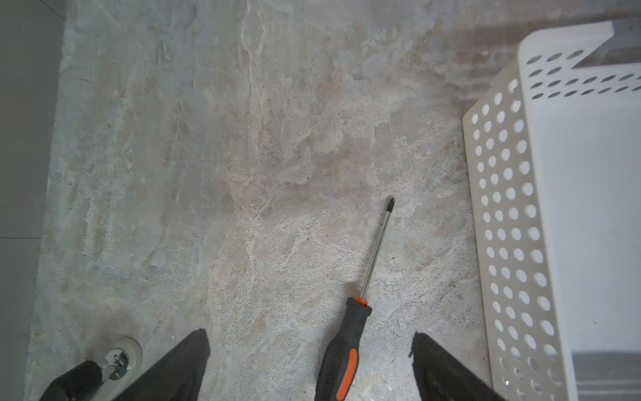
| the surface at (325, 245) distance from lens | 24 centimetres. |
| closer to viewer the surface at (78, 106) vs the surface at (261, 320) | The surface at (261, 320). |
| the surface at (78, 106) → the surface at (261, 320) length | 32 centimetres. |
